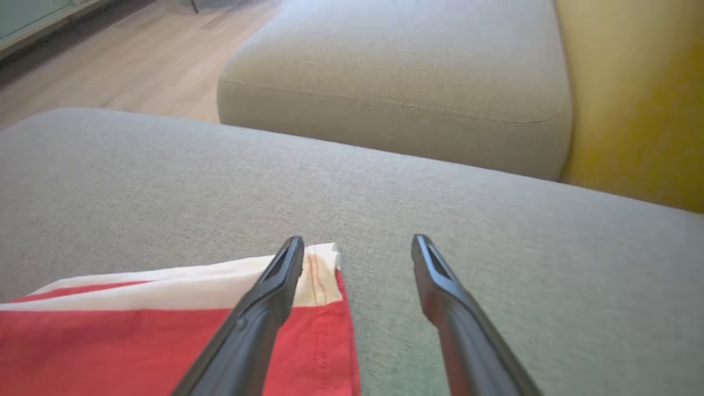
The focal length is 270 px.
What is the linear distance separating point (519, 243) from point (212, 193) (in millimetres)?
258

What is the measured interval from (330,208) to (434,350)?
0.444 ft

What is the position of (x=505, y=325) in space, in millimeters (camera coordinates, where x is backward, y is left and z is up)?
(-160, -91, -63)

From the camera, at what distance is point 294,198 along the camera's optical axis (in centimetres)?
24.3

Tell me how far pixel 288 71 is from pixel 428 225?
0.306 meters

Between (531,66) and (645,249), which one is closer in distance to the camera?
(645,249)

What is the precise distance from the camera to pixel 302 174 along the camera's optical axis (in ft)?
0.843

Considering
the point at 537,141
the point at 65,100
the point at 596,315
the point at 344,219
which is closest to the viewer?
the point at 596,315

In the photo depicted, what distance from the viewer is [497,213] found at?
219mm

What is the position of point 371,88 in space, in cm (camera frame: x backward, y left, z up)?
(-36.3, -2.5, 17.8)

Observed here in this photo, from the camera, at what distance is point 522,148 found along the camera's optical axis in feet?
1.125

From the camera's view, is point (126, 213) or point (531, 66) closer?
point (126, 213)

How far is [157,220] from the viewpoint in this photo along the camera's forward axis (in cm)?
23.1

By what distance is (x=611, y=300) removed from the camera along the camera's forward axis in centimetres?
16.4

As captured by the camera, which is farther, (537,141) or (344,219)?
(537,141)

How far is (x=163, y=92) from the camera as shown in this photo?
4.513 feet

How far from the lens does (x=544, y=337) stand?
0.505 ft

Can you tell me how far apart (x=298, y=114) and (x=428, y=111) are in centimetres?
18.7

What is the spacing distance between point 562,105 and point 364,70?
0.867 feet

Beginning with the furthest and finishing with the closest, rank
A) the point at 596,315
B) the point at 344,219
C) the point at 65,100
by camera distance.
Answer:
1. the point at 65,100
2. the point at 344,219
3. the point at 596,315

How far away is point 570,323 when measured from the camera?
0.158 meters

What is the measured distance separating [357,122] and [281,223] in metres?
0.229

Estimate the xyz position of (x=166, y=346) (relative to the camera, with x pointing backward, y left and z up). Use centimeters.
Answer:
(-15.8, 11.0, -7.5)
